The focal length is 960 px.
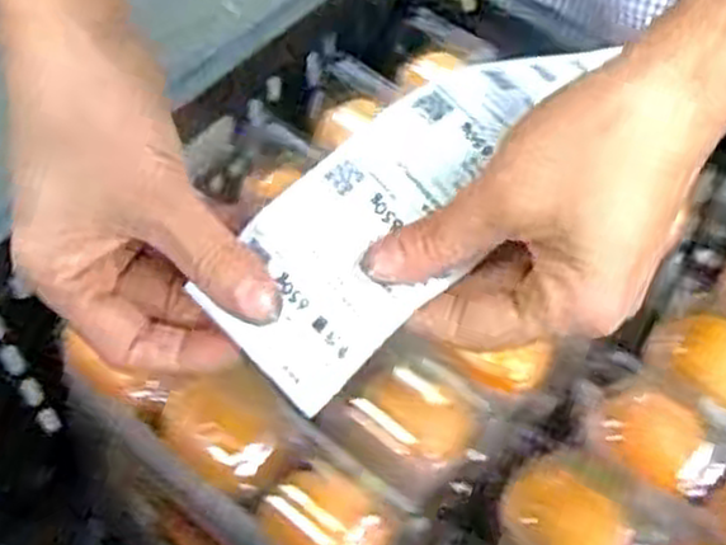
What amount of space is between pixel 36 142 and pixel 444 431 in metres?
0.211

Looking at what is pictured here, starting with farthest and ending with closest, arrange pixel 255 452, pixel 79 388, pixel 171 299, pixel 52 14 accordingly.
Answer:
pixel 79 388 → pixel 255 452 → pixel 171 299 → pixel 52 14

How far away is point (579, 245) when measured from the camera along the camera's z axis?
27.7cm

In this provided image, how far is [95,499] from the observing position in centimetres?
55.0

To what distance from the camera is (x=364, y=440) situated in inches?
16.69

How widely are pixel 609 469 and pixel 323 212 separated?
18.5cm

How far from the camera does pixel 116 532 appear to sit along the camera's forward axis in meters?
0.551

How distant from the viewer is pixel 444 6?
0.549 meters

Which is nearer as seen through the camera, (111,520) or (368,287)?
(368,287)

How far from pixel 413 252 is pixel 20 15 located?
14.3 cm

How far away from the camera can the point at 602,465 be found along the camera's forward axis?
41.8 centimetres

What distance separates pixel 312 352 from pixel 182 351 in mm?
47

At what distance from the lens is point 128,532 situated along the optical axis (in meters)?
0.553

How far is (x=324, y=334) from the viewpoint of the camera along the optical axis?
1.032ft

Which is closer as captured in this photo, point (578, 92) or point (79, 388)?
point (578, 92)

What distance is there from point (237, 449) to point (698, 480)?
0.632ft

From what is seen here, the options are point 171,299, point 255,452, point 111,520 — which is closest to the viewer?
point 171,299

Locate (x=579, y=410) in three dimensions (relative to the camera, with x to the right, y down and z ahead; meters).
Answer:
(0.098, 0.063, 0.437)

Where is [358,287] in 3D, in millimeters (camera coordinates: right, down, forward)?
(-1, 5, 316)

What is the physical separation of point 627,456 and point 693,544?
45mm

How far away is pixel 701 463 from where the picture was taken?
40.6 cm

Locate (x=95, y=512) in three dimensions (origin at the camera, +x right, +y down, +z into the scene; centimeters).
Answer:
(-15.0, 13.5, 54.8)
